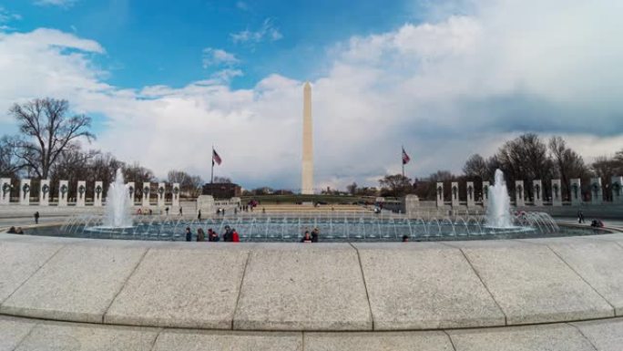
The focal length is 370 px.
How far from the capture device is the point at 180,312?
4168mm

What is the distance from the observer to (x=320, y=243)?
17.1 feet

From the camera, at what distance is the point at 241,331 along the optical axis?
402 cm

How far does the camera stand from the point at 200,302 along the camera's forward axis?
14.0 feet

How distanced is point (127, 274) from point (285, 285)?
2063 millimetres

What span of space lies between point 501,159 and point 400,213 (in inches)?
1652

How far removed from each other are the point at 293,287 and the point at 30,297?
3.32 m

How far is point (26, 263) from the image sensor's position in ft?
17.1

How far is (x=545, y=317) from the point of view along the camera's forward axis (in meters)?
4.23

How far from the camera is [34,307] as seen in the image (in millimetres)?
4457

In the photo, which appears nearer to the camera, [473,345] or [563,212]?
[473,345]

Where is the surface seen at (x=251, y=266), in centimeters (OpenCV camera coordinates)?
(-76, 116, 468)

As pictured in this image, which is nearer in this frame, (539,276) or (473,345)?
(473,345)

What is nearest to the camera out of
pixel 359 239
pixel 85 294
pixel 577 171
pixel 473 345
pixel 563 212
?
pixel 473 345

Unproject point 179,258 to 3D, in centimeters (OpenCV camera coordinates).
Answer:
(-173, 109, 482)

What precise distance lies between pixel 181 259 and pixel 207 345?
1.39 metres

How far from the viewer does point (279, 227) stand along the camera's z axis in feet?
77.0

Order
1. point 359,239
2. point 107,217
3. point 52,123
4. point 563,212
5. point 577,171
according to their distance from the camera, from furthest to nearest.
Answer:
point 577,171 → point 52,123 → point 563,212 → point 107,217 → point 359,239

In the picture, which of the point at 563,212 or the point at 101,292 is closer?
the point at 101,292

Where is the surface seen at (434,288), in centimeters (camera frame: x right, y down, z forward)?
(149, 137, 446)

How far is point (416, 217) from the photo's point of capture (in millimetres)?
37250

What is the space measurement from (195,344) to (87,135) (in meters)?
63.2

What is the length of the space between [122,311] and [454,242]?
4571mm
